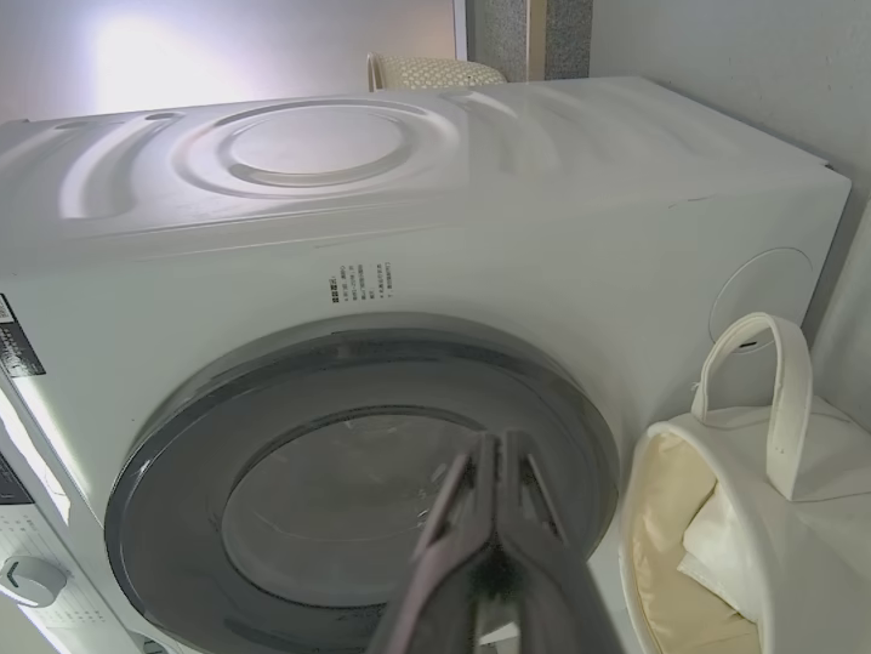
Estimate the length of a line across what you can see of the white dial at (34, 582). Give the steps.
Actual span ≈ 5.2 cm
Endpoints: (3, 565), (57, 595)
Span in the image = √((57 − 3)² + (595 − 565)²) = 62 px
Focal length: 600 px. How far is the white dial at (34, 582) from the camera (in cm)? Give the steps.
Distance = focal length × actual span / span in the image = 600 × 5.2 / 62 = 50.3 cm
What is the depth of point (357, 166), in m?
0.53
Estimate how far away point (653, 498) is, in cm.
60.0
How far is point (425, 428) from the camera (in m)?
0.54
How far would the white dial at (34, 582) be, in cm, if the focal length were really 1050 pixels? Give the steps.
Distance = focal length × actual span / span in the image = 1050 × 5.2 / 62 = 88.1 cm
